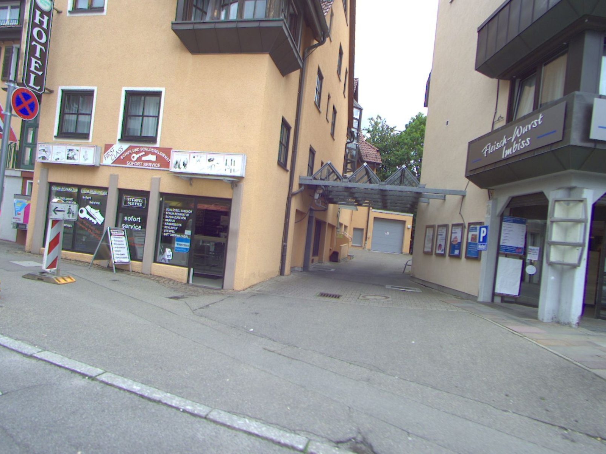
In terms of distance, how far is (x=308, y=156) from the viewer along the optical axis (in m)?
13.0

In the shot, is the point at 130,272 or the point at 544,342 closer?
the point at 544,342

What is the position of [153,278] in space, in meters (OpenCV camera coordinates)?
(-3.56, 1.18, 8.75)

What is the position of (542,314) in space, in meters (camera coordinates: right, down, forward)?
(4.52, 1.59, 7.15)

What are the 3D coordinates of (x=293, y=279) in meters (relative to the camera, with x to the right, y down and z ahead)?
(-0.29, 1.50, 11.01)

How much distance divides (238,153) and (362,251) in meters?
19.8

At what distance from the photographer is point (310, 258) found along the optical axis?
14853 mm

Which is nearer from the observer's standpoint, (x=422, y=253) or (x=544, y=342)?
(x=544, y=342)

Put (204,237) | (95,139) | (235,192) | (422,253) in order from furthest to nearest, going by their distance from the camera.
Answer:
(422,253), (204,237), (95,139), (235,192)

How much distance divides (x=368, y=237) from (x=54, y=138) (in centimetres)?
2309

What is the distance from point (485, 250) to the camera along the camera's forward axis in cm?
928

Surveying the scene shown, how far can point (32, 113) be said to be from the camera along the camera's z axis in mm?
5159

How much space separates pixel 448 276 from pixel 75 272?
10055mm

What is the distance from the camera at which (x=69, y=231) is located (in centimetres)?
1089

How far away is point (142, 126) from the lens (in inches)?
378

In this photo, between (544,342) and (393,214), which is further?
(393,214)

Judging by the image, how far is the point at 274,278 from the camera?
10.8 m

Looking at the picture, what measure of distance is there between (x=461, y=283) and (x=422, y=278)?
8.99ft

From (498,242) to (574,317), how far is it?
8.68 ft

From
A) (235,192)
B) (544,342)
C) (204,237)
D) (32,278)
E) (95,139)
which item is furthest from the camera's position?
(204,237)

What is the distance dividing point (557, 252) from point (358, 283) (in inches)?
216

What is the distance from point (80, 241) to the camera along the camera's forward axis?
10.0 metres

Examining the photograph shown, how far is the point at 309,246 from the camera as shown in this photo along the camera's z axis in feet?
48.5
